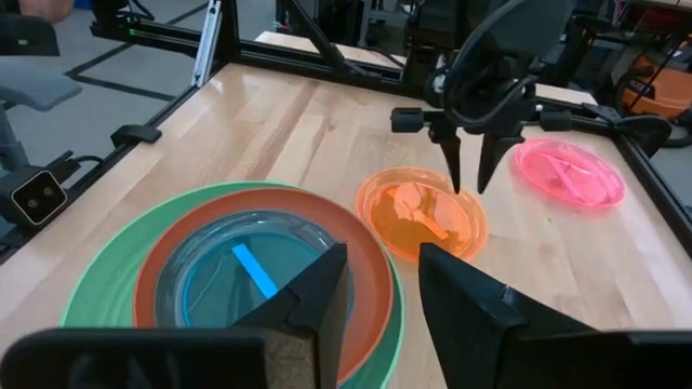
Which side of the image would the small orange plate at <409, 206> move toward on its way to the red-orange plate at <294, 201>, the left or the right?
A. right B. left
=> B.
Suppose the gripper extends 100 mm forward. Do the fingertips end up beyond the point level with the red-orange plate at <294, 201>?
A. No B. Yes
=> A.
